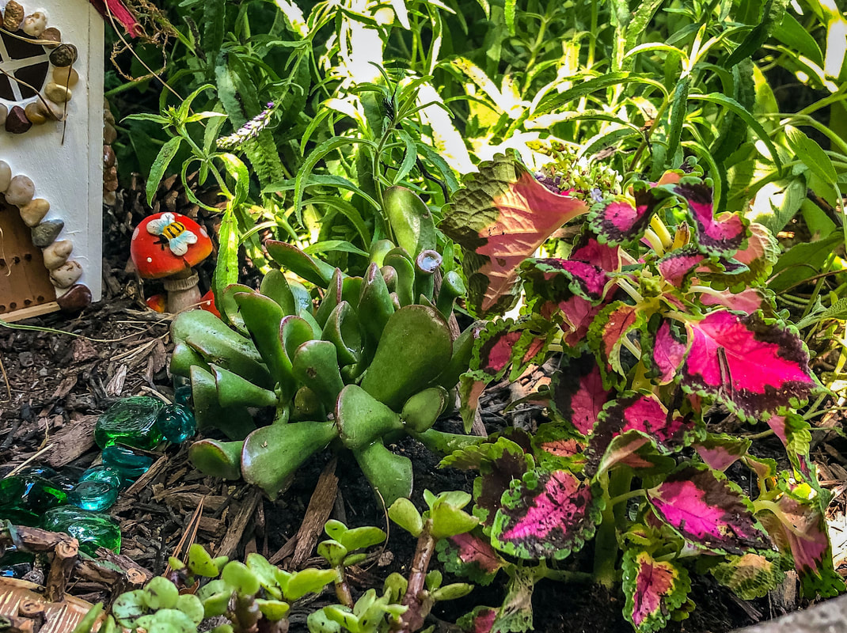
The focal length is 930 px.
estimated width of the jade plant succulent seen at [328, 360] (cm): 11.3
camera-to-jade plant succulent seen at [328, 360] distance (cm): 31.4
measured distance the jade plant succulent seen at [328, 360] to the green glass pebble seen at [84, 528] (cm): 10.0
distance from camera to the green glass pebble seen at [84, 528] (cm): 31.4
